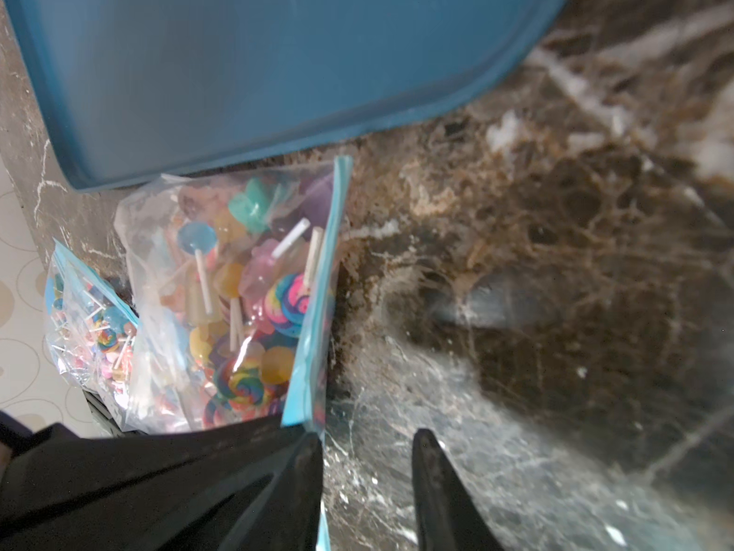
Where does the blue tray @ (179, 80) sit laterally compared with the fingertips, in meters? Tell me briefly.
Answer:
For the blue tray @ (179, 80): 0.089 m left.
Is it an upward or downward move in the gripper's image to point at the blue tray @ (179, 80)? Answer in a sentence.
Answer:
That's a move up.
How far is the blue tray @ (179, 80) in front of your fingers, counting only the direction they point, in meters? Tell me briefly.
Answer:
About 0.106 m, forward only.
